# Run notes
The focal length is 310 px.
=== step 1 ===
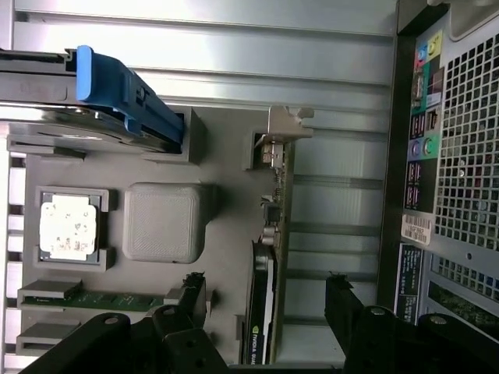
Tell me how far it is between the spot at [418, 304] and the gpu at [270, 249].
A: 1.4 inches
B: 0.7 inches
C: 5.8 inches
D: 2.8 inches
C
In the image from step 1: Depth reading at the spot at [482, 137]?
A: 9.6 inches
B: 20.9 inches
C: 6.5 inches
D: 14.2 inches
C
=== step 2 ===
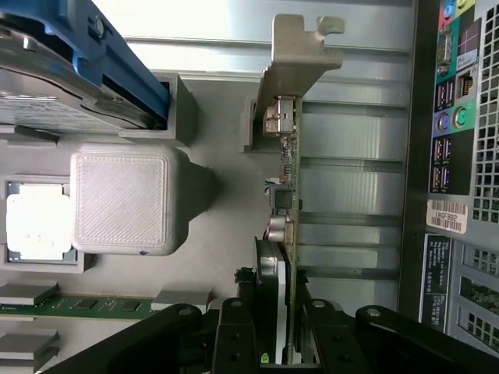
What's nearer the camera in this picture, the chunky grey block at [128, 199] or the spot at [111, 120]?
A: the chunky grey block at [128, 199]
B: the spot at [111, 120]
A
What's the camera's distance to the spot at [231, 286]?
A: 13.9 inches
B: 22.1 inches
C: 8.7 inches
C
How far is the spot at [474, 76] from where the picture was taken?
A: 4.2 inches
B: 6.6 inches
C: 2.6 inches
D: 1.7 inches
B
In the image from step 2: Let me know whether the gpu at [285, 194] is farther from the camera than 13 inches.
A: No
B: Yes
A
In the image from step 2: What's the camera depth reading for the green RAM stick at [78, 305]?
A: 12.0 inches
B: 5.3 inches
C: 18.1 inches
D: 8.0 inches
D
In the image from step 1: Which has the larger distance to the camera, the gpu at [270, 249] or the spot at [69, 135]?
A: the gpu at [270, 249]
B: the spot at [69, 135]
A
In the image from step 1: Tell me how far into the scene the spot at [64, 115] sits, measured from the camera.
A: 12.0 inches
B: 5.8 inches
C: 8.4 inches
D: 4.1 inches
D
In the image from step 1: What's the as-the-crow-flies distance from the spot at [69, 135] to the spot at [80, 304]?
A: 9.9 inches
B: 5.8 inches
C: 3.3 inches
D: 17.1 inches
B
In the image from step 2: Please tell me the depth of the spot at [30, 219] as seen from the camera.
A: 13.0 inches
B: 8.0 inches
B
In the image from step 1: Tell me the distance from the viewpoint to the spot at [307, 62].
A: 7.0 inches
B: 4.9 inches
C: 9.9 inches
C
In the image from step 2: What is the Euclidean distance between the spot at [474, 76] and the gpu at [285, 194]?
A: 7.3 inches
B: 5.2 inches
B
